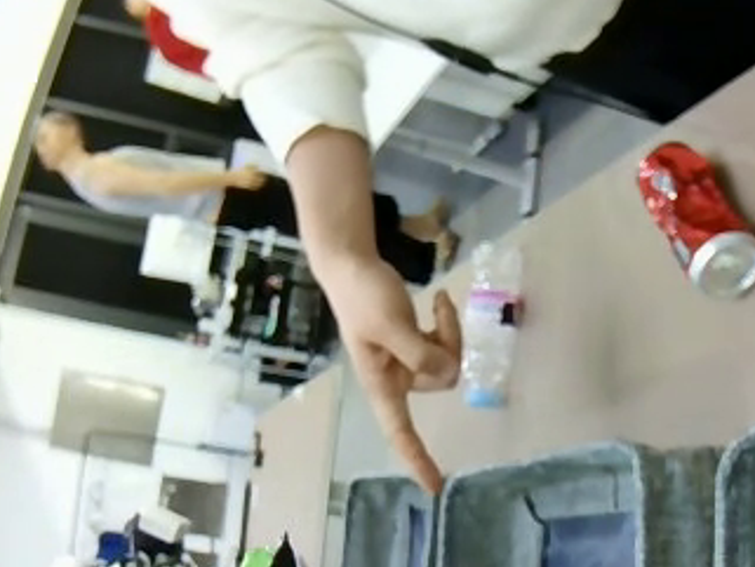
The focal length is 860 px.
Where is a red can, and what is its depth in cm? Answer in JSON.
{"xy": [711, 238], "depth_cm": 53.4}
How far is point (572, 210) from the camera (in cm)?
82.1
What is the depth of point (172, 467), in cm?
522.1
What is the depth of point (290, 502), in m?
1.989
